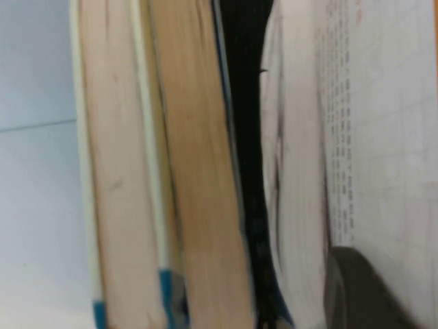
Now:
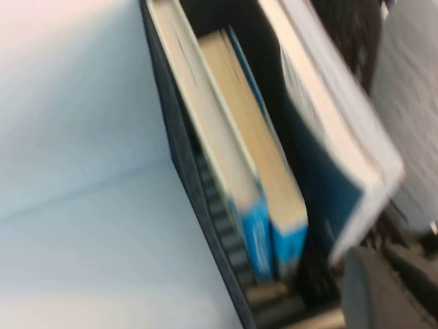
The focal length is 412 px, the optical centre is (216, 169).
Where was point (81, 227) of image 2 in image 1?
out of view
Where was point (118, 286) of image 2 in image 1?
[22, 275]
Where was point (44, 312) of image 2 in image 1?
out of view
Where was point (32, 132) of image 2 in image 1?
out of view
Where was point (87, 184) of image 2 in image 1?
[14, 137]
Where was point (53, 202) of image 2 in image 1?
out of view
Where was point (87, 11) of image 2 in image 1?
out of view
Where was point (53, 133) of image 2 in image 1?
out of view
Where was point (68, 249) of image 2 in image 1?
out of view
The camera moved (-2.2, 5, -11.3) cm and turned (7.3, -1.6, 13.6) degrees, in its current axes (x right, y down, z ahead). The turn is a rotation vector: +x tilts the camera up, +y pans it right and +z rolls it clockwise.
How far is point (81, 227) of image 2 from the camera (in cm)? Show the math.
Same point in image 1: out of view, so can't triangulate
Depth: about 52.9 cm
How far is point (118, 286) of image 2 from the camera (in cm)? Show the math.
Same point in image 1: (22, 275)
Lens distortion: small
With the camera's turn undone = (22, 275) rotated by (-7.3, 1.6, -13.6) degrees = (64, 375)
Shift in y = 375 - 286 = 89 px
Pixels from centre = 375 - 169 = 206 px
Depth = (focal length * move down - pixels from centre * move ahead) / shift = (412 * 5 - 206 * (-11.3)) / 89 = (2060 - (-2327.8)) / 89 = 4387.8 / 89 = 49.3 cm
